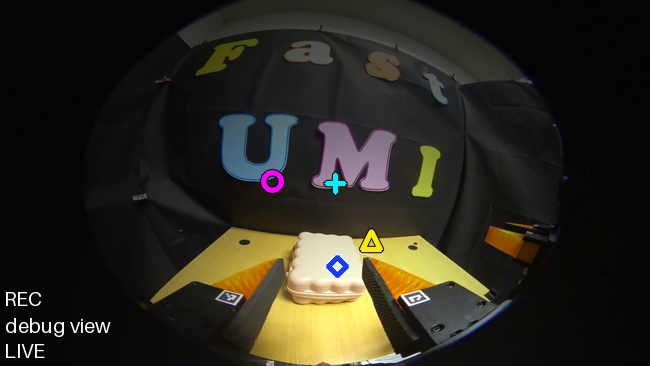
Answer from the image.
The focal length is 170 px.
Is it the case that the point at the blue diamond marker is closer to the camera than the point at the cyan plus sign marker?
Yes.
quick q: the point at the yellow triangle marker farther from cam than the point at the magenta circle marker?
Yes.
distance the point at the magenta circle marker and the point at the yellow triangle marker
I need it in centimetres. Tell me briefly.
Roughly 63.3 centimeters.
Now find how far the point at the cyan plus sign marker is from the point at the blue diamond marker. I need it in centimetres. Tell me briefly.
Straight line: 39.4 centimeters.
